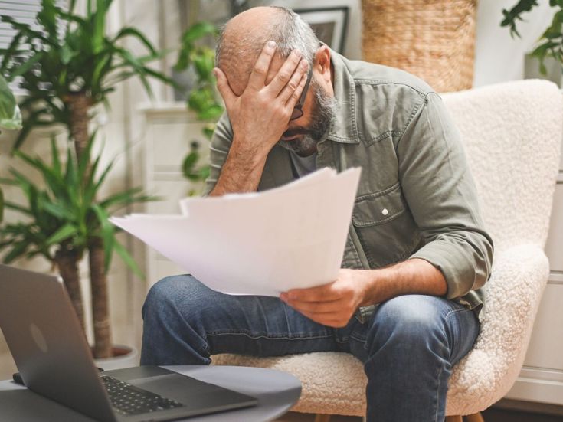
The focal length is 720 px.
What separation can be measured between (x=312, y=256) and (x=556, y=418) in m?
1.46

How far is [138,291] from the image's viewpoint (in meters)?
2.63

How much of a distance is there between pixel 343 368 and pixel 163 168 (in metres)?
1.33

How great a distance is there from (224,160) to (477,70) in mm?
1105

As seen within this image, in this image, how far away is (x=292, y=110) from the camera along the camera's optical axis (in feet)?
4.05

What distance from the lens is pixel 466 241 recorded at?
1.14m

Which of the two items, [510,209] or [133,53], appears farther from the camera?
[133,53]

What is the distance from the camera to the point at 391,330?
101 cm

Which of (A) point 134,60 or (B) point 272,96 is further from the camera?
(A) point 134,60

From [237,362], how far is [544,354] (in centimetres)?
93

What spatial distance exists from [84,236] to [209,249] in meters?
1.34

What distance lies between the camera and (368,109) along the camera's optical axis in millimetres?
1285

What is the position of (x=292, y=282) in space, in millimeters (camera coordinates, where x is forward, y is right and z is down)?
(880, 14, 88)

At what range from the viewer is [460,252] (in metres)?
1.11

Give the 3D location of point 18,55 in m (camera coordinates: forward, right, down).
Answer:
(2.08, -0.78, -0.46)

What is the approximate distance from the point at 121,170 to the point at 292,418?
1112 millimetres

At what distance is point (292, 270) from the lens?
0.84 metres

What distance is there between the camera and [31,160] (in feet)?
6.75

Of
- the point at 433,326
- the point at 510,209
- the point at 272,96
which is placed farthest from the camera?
the point at 510,209

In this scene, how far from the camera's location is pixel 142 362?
117 centimetres

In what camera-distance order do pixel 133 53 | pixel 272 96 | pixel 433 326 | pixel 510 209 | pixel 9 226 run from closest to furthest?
pixel 433 326, pixel 272 96, pixel 510 209, pixel 9 226, pixel 133 53

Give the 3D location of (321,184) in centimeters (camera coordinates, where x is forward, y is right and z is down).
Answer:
(72, 4, -3)

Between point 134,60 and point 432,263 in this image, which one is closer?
point 432,263
